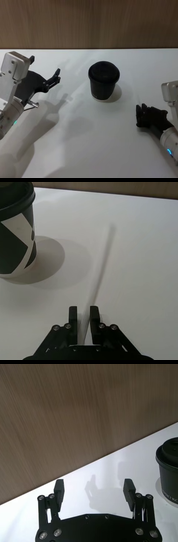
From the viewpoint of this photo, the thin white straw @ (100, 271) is 21.8 centimetres away.
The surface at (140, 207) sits 33.0 centimetres from the camera.
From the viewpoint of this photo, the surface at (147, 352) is 15.7 centimetres away.
